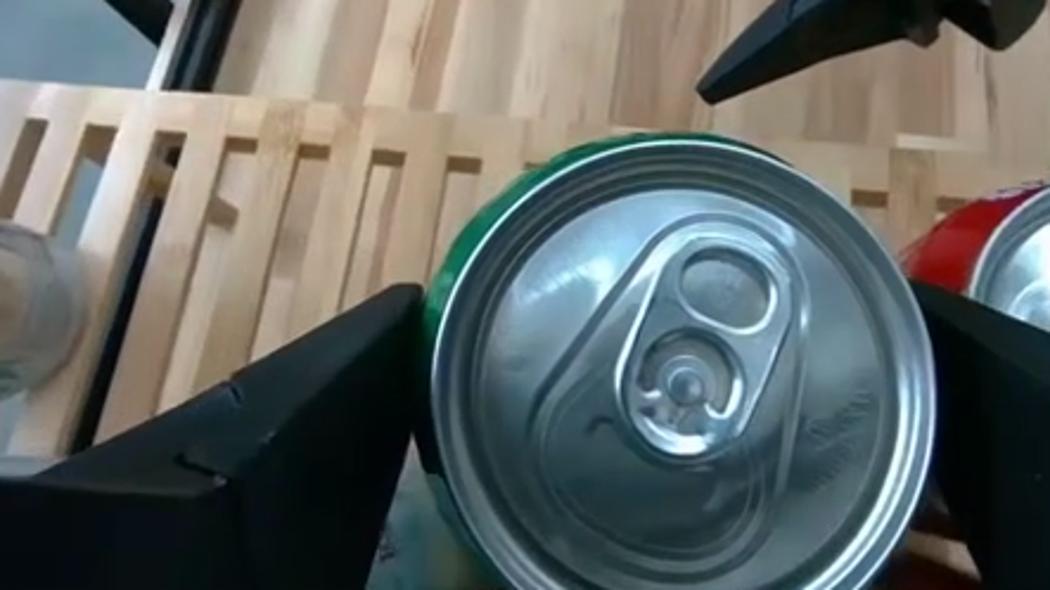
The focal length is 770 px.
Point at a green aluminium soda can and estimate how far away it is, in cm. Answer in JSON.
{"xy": [679, 427], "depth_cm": 8.6}
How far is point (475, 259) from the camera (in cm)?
9.1
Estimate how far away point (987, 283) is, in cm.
11.4
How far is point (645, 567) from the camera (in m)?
0.084
